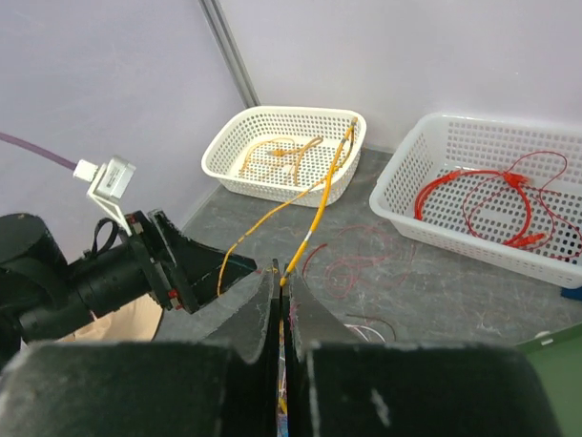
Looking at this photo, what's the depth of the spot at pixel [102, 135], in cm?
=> Its depth is about 72 centimeters.
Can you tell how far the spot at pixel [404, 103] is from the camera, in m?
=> Approximately 0.74 meters.
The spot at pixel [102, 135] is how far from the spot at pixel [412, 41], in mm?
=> Somewhere around 599 millimeters.
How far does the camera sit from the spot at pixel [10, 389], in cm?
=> Depth: 3 centimeters.
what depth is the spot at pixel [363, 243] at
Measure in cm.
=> Looks like 70 centimeters.
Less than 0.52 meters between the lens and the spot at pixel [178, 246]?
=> yes
